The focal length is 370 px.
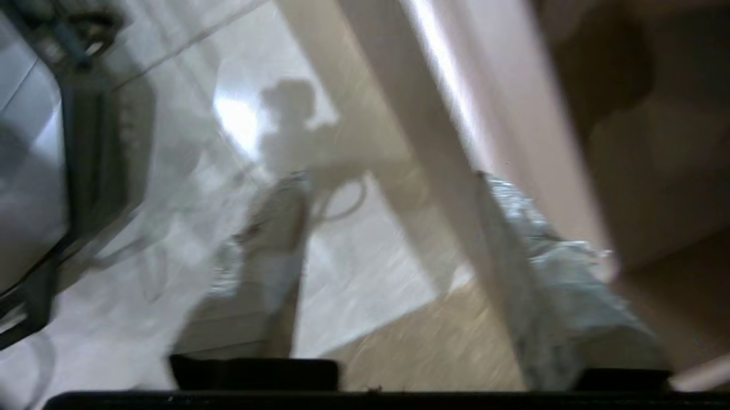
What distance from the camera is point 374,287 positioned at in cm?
63.0

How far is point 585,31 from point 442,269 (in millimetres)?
413

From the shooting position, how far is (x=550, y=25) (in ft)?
0.98

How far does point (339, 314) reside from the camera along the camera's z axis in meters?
0.65

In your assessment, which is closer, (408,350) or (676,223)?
(676,223)

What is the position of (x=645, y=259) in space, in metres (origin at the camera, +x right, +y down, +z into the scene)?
(0.276, 0.053, 0.365)

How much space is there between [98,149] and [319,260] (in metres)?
0.34

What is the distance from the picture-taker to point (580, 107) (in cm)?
31.8

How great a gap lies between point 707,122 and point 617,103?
0.266 ft

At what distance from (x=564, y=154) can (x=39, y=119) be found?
0.45 meters

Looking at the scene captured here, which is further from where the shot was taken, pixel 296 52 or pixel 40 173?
pixel 296 52

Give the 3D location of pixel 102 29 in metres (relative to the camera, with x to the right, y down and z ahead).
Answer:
(-0.292, -0.197, 0.414)

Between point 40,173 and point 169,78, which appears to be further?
point 169,78

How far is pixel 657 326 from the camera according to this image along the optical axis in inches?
12.21

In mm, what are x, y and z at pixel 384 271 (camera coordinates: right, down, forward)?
(31, 108, 621)

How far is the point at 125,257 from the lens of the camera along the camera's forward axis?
592 millimetres

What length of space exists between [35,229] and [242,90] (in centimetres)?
28.0

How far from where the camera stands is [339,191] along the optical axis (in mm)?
568

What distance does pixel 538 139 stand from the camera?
0.32 m

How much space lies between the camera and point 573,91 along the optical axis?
31.4cm

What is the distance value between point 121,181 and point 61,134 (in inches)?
9.97
